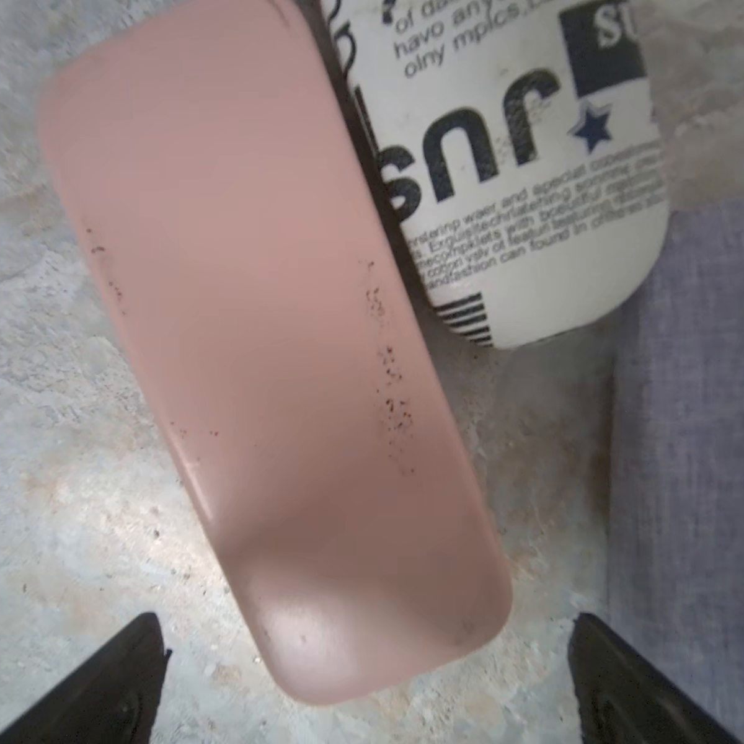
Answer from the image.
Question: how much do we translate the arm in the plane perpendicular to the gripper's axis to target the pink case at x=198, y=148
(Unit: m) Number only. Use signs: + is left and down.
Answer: (0.04, -0.09)

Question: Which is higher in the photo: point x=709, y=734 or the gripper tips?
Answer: the gripper tips

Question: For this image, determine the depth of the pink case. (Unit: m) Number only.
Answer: 0.10

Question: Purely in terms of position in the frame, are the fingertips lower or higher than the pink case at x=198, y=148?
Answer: lower

